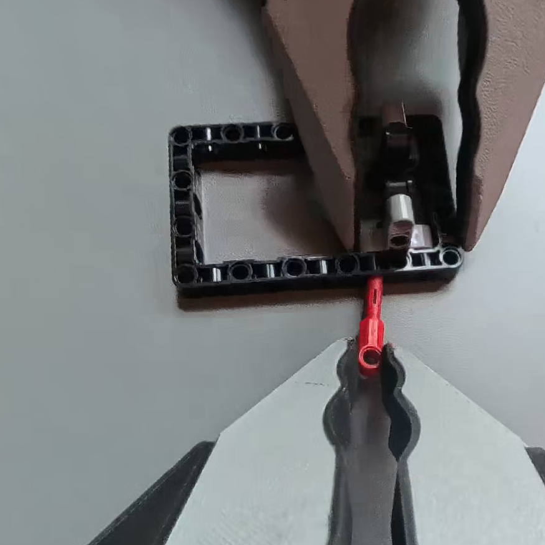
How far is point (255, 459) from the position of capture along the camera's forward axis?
0.088 metres

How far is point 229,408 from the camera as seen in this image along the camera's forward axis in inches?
5.82

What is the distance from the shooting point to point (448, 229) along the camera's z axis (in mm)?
160

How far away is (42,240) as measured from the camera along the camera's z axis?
0.181 metres

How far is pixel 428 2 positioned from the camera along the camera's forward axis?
0.210 meters

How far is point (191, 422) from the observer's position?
14.8cm

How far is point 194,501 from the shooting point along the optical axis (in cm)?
8.0

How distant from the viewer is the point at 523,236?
0.532 ft

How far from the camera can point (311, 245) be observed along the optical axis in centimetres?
17.0

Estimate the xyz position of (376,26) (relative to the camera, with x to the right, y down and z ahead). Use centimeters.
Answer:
(4.1, -8.6, 20.7)
